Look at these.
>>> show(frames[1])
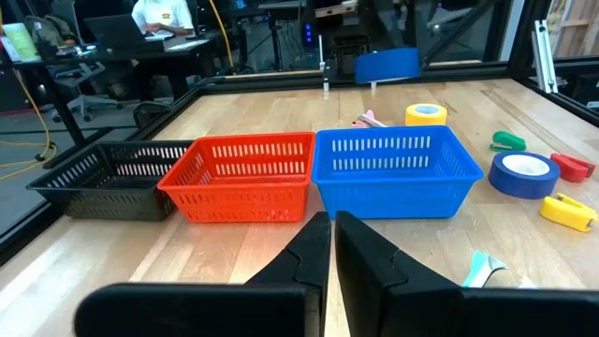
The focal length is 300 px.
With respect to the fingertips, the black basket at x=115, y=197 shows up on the left side of the frame.
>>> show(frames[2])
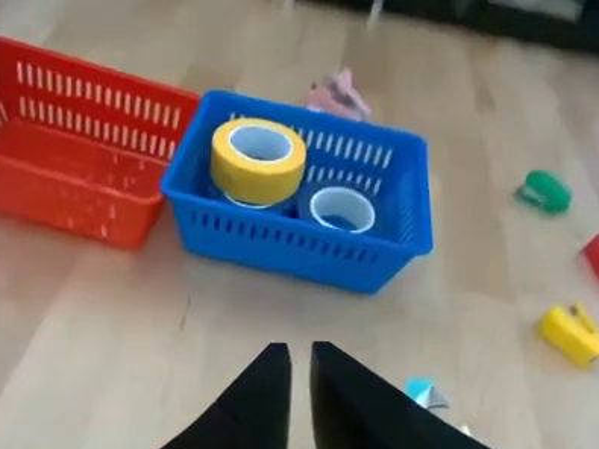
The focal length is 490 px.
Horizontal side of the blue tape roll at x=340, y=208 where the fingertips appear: left
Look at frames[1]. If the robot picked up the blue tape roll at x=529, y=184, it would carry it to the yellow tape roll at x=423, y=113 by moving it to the left in the frame.
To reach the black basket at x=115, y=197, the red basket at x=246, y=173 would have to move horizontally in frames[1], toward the left.
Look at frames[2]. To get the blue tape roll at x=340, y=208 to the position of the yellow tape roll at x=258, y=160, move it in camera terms 0.056 metres to the left, 0.032 metres up and 0.005 metres back.
